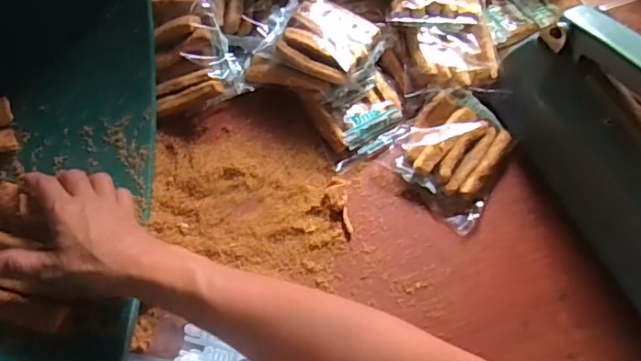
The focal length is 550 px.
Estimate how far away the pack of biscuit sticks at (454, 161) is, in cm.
49.3
